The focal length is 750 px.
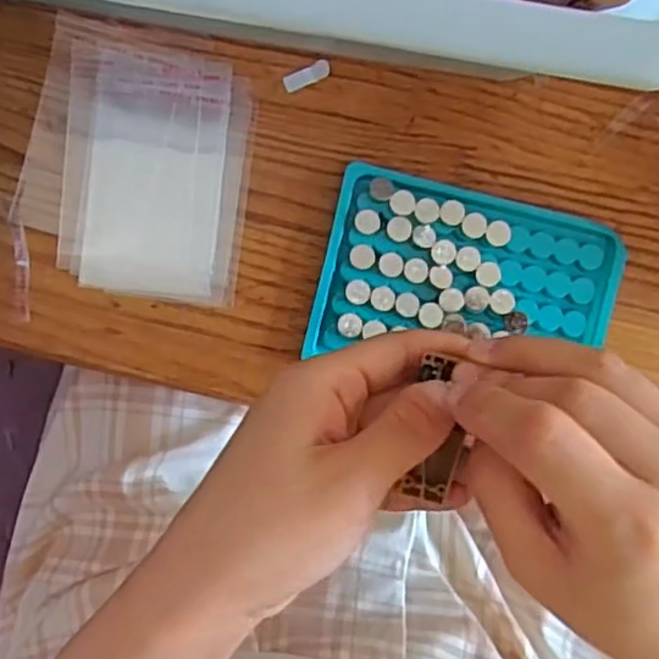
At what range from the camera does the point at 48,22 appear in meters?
0.327

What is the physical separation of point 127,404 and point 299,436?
166 millimetres

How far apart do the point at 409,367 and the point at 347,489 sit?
54mm

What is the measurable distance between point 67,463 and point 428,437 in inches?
8.73

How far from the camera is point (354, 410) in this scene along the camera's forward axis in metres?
0.247

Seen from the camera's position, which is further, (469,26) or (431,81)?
(431,81)

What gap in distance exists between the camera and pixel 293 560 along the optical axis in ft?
0.715

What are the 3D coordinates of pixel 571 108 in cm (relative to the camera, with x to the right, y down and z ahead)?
(11.1, -10.2, 34.8)

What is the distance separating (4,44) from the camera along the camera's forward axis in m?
0.330

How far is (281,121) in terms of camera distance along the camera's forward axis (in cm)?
34.1

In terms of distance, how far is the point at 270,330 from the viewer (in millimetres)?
346

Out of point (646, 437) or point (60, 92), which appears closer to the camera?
point (646, 437)

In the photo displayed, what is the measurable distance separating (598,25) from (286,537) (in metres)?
0.175

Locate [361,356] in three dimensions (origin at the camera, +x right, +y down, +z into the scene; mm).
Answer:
(11, 9, 251)

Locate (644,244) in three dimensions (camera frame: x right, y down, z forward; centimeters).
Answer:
(14.7, -4.0, 35.6)

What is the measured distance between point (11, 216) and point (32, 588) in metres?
0.188

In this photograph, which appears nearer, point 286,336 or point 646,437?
point 646,437

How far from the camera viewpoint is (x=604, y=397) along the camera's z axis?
21.4 centimetres

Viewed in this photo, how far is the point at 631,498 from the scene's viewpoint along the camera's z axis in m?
0.202

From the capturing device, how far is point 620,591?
0.704ft

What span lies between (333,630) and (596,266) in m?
0.200
